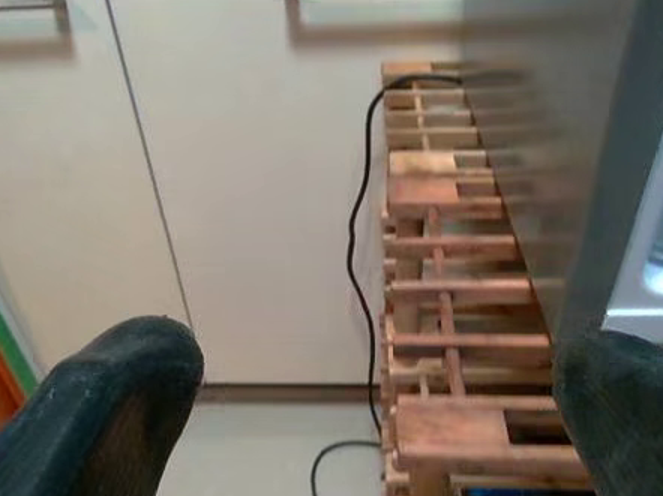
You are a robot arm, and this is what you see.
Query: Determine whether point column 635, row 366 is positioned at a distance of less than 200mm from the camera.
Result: yes
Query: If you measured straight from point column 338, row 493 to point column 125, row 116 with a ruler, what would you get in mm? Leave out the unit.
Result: 617
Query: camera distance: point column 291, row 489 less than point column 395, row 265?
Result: no
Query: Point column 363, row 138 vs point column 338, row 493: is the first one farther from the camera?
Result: no
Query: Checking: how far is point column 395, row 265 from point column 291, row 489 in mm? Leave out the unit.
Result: 619
